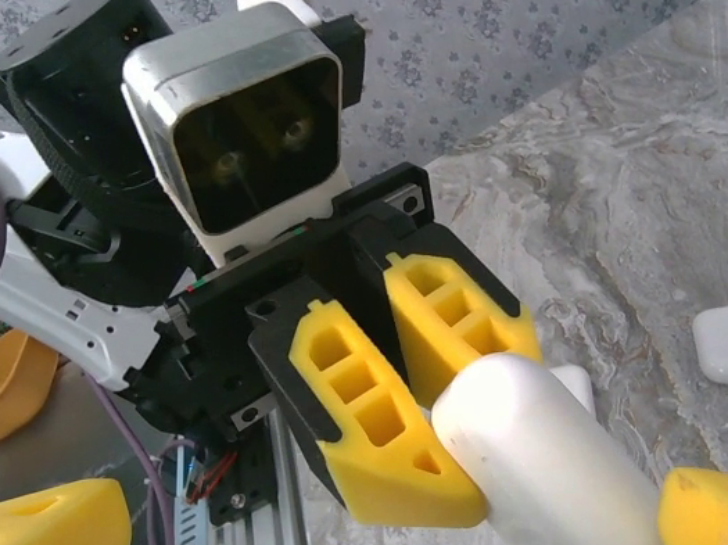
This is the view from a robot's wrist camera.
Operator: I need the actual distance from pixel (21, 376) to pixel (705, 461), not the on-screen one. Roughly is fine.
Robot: 79 cm
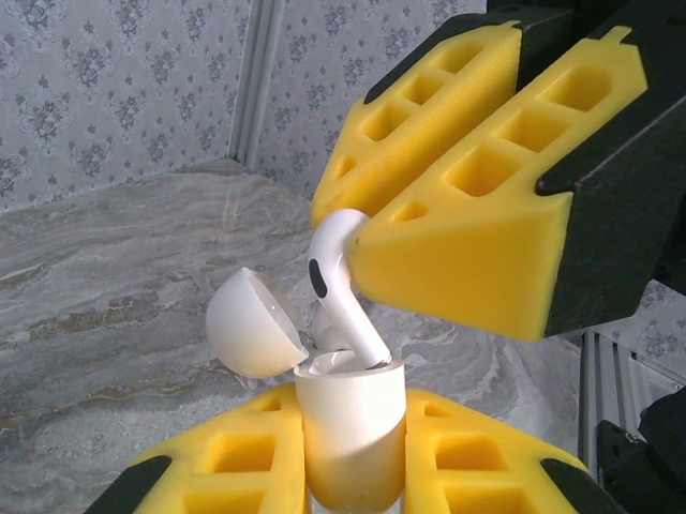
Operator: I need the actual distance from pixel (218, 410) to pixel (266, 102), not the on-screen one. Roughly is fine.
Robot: 63 cm
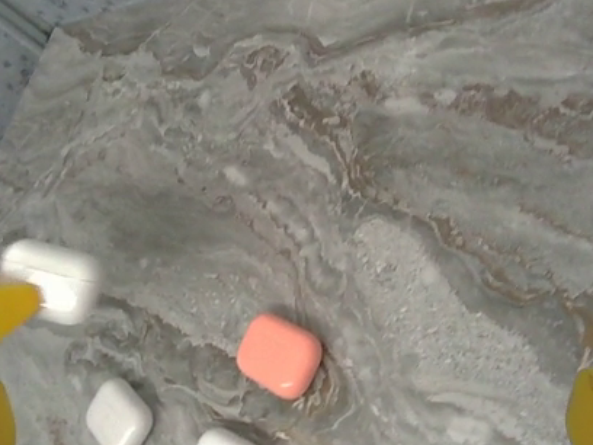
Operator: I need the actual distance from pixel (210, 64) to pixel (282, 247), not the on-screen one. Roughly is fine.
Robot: 24 cm
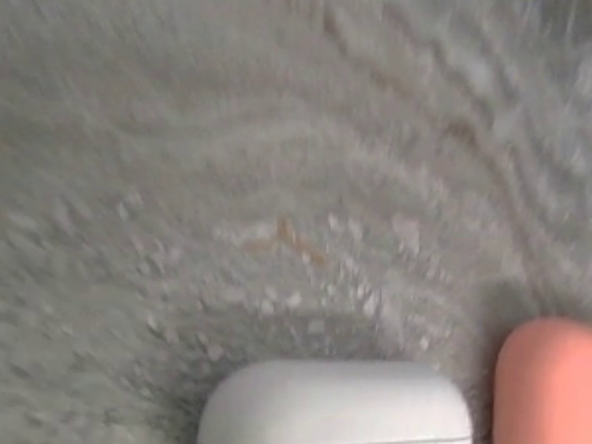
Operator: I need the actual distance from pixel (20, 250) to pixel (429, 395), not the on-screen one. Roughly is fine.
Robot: 8 cm
